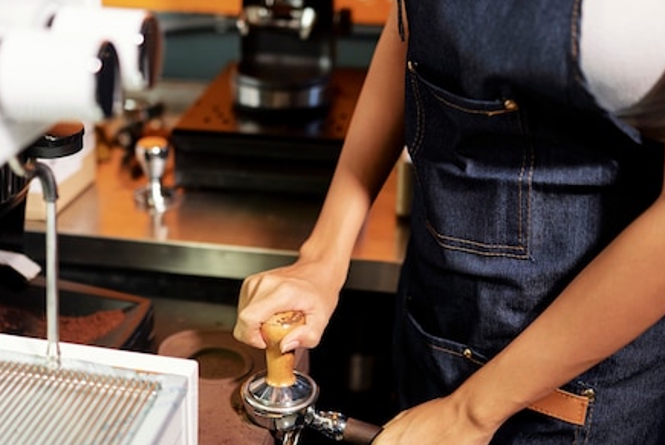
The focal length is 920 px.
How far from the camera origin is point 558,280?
972 mm

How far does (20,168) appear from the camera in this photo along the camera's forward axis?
708mm

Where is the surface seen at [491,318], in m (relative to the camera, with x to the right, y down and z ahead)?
(0.17, 0.11, 1.01)

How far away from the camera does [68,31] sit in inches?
25.3

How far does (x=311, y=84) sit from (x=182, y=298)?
43cm

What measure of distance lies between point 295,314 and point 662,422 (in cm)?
44

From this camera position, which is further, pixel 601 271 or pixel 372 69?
pixel 372 69

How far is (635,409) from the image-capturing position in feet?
3.32

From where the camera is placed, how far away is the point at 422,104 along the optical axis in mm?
1026

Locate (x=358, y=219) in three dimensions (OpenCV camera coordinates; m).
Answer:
(0.03, 0.00, 1.17)

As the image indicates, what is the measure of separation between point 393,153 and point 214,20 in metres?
0.85

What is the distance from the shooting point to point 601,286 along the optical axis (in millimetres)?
846

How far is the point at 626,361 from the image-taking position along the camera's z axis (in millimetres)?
983

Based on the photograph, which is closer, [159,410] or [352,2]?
[159,410]

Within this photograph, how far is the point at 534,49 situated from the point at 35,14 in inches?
17.5

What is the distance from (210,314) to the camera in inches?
51.8

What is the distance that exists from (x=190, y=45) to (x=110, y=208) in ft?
1.92

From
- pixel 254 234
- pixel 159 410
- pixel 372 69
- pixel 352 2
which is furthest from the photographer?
pixel 352 2

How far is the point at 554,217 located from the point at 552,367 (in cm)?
16

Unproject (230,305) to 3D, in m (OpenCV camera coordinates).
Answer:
(-0.15, 0.12, 1.36)

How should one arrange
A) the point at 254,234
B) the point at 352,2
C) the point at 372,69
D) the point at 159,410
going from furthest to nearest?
1. the point at 352,2
2. the point at 254,234
3. the point at 372,69
4. the point at 159,410

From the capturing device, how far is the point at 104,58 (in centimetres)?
60

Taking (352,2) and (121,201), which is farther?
(352,2)
